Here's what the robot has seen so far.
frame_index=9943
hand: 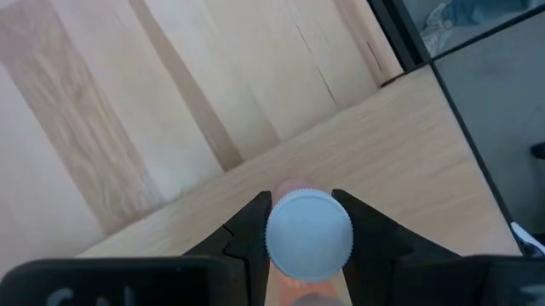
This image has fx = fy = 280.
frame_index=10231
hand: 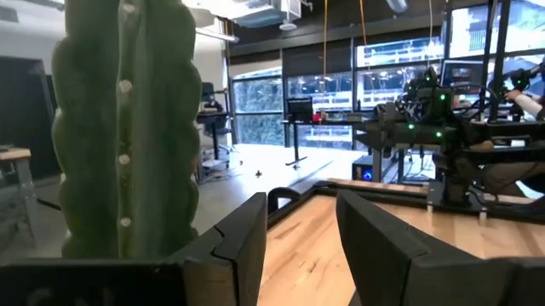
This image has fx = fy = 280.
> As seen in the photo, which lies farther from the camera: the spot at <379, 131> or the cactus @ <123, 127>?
the spot at <379, 131>
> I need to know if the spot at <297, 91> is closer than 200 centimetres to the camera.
no
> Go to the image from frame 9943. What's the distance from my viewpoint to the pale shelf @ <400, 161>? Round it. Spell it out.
fourteen centimetres
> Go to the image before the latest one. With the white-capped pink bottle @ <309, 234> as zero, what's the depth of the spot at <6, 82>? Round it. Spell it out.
ten centimetres
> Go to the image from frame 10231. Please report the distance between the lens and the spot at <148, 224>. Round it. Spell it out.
fourteen centimetres
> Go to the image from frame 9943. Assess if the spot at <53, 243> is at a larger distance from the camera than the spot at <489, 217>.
yes
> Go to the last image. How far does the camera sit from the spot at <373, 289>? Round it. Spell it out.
eight centimetres
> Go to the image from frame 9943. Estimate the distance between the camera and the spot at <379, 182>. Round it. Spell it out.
fourteen centimetres
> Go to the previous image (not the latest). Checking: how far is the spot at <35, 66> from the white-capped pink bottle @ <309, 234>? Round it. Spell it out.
twenty-one centimetres
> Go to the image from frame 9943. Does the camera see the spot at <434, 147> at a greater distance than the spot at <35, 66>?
no
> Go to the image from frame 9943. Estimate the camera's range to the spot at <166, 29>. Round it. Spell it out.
eighteen centimetres
